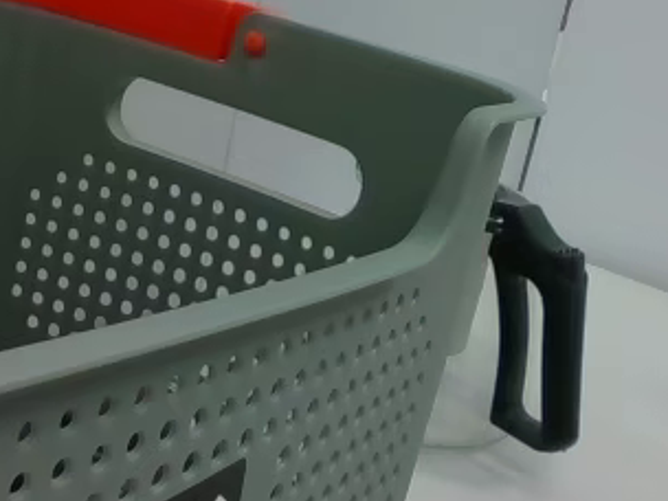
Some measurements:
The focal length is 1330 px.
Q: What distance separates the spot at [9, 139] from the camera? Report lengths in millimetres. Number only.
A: 521
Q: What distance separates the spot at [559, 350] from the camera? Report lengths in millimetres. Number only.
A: 599
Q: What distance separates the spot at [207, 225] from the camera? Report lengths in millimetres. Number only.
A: 494
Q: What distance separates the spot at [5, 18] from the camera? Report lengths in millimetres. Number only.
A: 513
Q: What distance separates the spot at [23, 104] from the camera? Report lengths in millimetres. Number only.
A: 517
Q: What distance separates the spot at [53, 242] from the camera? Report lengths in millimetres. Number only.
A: 522
